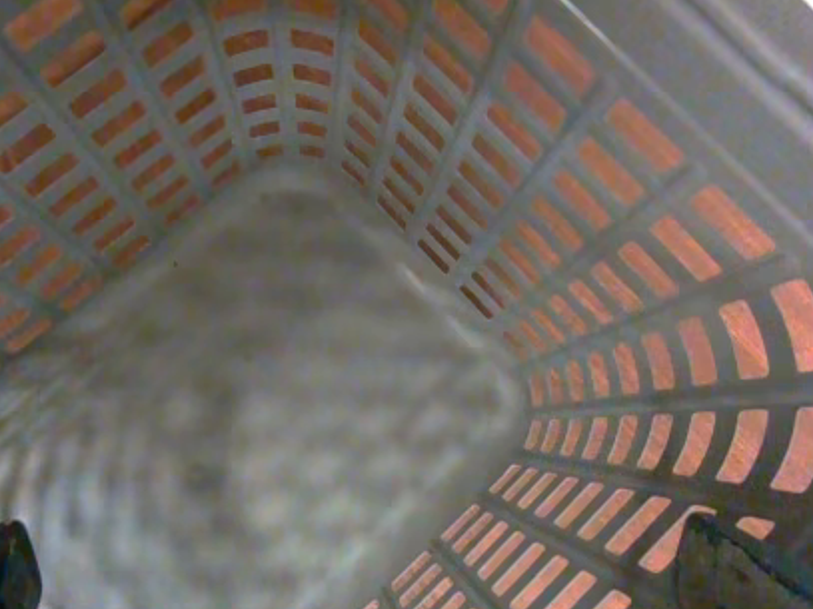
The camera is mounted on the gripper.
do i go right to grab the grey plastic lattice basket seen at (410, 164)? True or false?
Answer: True.
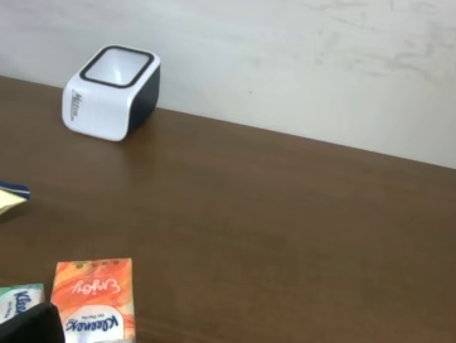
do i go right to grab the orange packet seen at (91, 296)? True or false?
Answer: False.
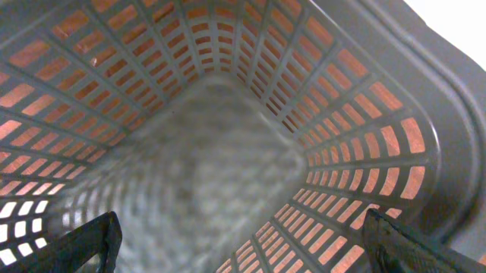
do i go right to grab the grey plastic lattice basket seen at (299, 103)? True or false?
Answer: True.
